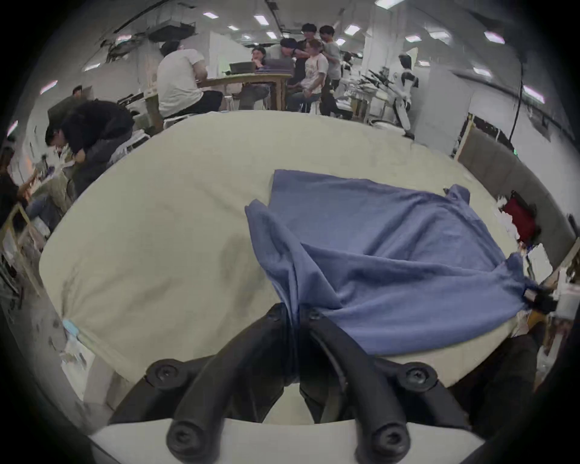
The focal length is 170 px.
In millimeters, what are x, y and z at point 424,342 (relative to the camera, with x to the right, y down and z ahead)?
(138, 114, 117)

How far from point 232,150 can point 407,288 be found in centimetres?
47.8

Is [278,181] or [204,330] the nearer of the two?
[204,330]

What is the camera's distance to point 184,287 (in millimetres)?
163

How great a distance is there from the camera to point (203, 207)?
0.824 ft

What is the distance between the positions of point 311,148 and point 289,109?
69.41 inches

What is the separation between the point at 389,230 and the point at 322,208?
103 millimetres

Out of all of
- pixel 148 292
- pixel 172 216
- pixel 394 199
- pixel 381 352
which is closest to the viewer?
pixel 381 352

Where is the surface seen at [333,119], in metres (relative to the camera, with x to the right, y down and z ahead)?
(0.244, -0.635, 0.812)

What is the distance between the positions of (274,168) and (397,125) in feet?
9.251

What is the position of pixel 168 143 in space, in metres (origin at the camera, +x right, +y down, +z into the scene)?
(-0.462, -0.337, 0.488)

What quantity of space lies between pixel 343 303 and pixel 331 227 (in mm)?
104

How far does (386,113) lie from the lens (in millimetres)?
3050

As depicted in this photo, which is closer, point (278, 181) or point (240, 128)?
point (278, 181)

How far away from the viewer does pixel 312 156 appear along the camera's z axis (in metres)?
0.407

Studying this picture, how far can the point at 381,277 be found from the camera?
17.1 centimetres

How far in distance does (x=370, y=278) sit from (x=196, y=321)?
18.8cm

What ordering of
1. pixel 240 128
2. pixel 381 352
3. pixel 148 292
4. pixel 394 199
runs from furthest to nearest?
pixel 240 128, pixel 394 199, pixel 148 292, pixel 381 352

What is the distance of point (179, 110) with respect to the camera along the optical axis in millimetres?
975

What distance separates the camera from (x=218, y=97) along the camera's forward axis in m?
1.232

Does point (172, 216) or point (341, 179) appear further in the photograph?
point (341, 179)

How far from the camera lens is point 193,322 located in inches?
5.47

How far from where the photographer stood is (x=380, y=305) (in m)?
0.149
